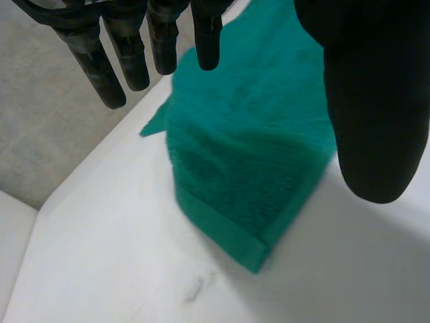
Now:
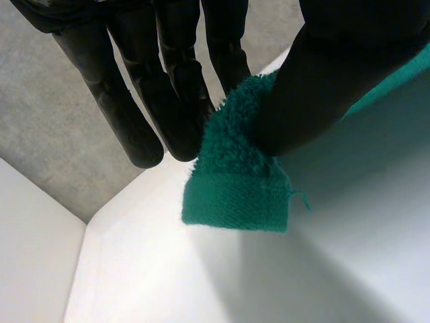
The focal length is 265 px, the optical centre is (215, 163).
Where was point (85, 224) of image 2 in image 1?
[37, 211]
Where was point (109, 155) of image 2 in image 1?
[52, 135]
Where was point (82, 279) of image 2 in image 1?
[29, 262]
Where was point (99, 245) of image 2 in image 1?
[48, 226]
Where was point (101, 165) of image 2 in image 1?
[46, 146]
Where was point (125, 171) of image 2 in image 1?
[73, 151]
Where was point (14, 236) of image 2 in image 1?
out of view
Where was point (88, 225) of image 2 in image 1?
[39, 211]
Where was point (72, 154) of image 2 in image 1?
[10, 137]
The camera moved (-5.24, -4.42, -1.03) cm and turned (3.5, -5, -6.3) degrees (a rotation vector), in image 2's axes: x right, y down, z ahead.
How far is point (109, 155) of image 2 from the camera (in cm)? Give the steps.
Same point in image 1: (52, 135)
Lens distortion: small
With the camera's turn undone = (52, 135) rotated by (-3.5, 5, 6.3) degrees = (86, 137)
Shift in x = 86 - 109 = -23 px
Pixels from centre = 86 - 215 = -129 px
Depth = (focal length * move right - pixels from centre * move ahead) / shift = (265 * (-5.24) - (-129) * (-1.03)) / (-23) = (-1388.6 - 132.87) / (-23) = -1521.47 / (-23) = 66.2 cm
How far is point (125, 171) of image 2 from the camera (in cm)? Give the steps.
Same point in image 1: (73, 151)
Lens distortion: small
With the camera's turn undone = (73, 151) rotated by (-3.5, 5, 6.3) degrees = (103, 154)
Shift in x = 103 - 125 = -22 px
Pixels from centre = 103 - 215 = -112 px
Depth = (focal length * move right - pixels from centre * move ahead) / shift = (265 * (-5.24) - (-112) * (-1.03)) / (-22) = (-1388.6 - 115.36) / (-22) = -1503.96 / (-22) = 68.4 cm
